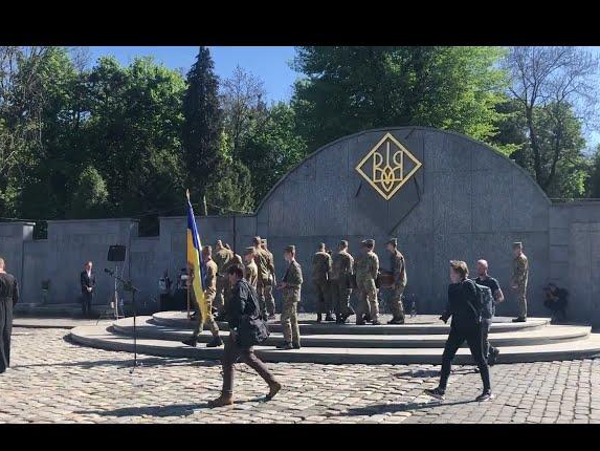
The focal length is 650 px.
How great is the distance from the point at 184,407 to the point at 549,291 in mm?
13516

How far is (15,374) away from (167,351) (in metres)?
3.13

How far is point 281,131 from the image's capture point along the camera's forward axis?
168 ft

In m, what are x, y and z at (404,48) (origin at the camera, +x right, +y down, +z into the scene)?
(5.75, -9.69, 35.55)

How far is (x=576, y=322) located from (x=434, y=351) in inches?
319

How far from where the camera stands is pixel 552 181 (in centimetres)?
4552

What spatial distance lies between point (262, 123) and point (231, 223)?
99.4 ft

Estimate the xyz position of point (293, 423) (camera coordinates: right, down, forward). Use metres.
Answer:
(-0.07, 2.25, 7.33)

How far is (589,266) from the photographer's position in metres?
18.8

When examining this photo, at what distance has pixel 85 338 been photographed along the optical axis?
1557 centimetres

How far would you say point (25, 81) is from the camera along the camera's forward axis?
39809mm

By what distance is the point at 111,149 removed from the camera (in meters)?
46.3

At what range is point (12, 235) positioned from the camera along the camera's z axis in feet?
86.3

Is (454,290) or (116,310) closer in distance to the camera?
(454,290)

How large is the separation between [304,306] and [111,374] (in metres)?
10.8

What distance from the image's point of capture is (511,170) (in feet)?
64.7

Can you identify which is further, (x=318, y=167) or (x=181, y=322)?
(x=318, y=167)

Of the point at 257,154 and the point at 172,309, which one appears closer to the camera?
the point at 172,309

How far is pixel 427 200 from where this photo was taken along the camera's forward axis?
20341mm

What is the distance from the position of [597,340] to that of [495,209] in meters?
6.09

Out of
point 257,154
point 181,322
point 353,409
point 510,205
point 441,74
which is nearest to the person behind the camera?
point 353,409

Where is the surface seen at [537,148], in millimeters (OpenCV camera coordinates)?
(16925, -5480, 45851)

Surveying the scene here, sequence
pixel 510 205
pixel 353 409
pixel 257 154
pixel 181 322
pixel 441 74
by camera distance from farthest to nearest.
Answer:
1. pixel 257 154
2. pixel 441 74
3. pixel 510 205
4. pixel 181 322
5. pixel 353 409
